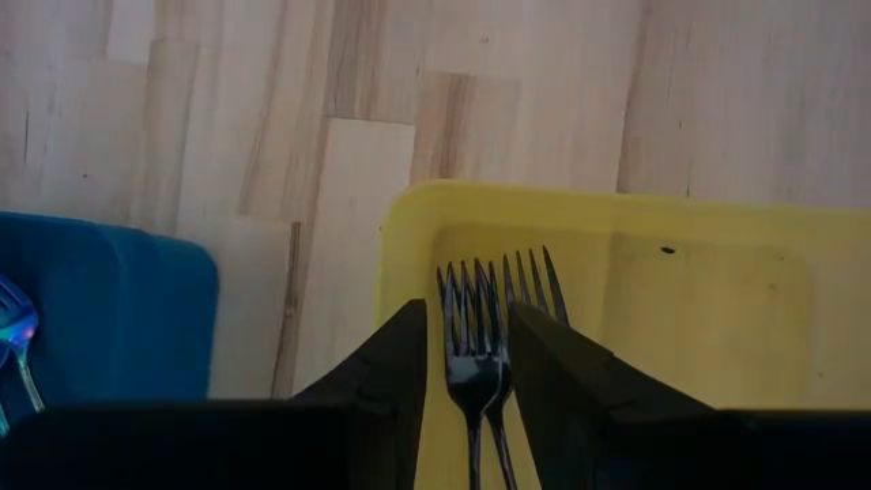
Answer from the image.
Operator question: how far should I jog the arm left/right and up/down to center on the black forks seen at (479, 339) in cm?
0.8 cm to the right, 4.7 cm down
Which way is the yellow tray seen at (708, 272), left or right of the gripper jaws?
Right
How far forward, along the gripper's axis, is the black forks seen at (479, 339) from the tips of the jaws in cm?
7.0 cm
Would the yellow tray seen at (708, 272) remain out ahead of the end effector after it moves 4 cm forward?
Yes
